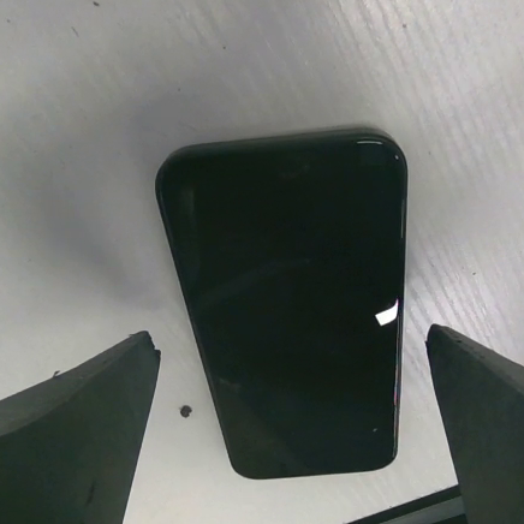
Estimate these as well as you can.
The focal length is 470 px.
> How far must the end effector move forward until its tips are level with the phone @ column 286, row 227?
1.9 centimeters
